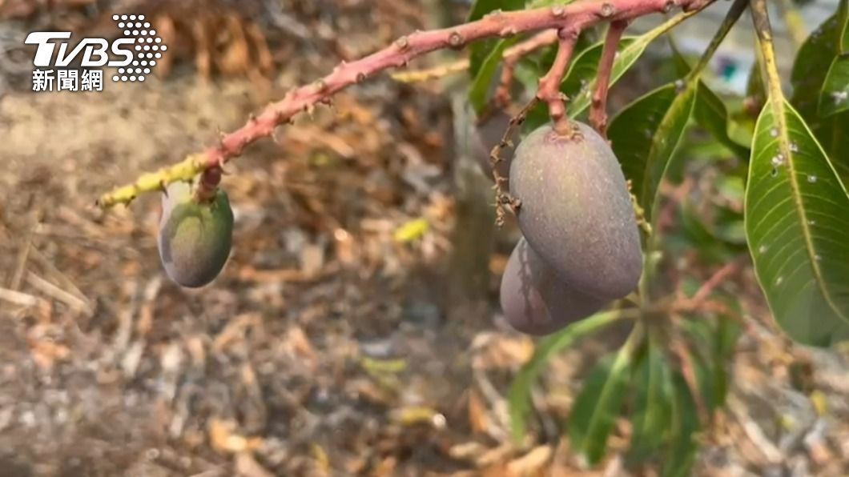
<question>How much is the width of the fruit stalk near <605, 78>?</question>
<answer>around 0.6cm</answer>
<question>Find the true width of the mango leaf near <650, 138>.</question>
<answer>around 3.5cm</answer>
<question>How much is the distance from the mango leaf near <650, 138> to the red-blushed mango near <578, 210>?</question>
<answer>around 15.3cm</answer>
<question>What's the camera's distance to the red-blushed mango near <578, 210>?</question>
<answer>around 62.3cm</answer>
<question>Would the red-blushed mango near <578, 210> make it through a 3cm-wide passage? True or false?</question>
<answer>false</answer>
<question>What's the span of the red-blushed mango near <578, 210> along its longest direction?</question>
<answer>around 8.0cm</answer>
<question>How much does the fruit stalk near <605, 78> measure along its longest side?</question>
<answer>around 4.8cm</answer>
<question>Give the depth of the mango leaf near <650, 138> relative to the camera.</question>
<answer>around 76.1cm</answer>
